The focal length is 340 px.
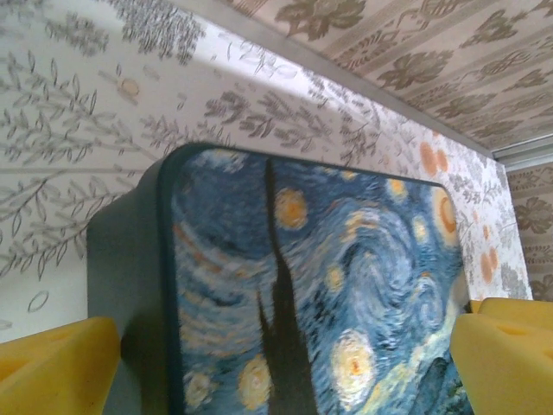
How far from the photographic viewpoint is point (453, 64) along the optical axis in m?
0.33

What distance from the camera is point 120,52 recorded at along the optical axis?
0.15 m

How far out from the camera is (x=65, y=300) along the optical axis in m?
0.12

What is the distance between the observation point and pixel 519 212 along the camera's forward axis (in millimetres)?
635

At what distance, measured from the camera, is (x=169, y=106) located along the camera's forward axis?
0.542ft

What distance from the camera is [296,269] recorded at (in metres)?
0.10

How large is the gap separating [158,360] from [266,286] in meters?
0.03

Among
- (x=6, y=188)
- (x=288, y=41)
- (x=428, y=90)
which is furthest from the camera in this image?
(x=428, y=90)

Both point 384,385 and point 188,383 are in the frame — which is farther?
point 384,385

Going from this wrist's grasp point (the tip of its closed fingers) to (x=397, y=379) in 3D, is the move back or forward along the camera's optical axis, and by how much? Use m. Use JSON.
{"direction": "forward", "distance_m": 0.029}

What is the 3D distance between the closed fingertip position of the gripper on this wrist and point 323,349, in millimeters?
16

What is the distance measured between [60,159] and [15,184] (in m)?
0.02

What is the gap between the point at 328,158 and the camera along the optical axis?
246 mm

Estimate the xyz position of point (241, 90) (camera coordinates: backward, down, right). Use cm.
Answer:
(-20.0, -7.0, -2.3)

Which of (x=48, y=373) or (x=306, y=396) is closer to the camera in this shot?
(x=48, y=373)

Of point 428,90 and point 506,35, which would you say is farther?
point 428,90

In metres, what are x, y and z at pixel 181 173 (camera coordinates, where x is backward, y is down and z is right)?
(-0.081, -0.008, -0.023)

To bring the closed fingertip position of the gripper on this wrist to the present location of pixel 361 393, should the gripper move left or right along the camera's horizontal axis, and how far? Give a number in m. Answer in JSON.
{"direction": "right", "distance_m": 0.025}

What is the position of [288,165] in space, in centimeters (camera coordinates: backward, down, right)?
(-10.5, -1.3, 0.3)

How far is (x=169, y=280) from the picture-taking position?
0.07m

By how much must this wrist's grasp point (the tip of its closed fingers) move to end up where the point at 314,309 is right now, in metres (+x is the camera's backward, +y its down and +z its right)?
(-0.008, -0.004, 0.009)

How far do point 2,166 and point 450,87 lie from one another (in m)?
0.41

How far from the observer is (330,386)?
0.328ft

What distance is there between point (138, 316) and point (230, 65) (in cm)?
15.9

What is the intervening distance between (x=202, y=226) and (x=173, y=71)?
0.12 m

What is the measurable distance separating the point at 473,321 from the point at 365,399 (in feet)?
0.15

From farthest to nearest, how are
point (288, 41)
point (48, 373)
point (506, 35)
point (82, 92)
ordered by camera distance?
point (506, 35)
point (288, 41)
point (82, 92)
point (48, 373)
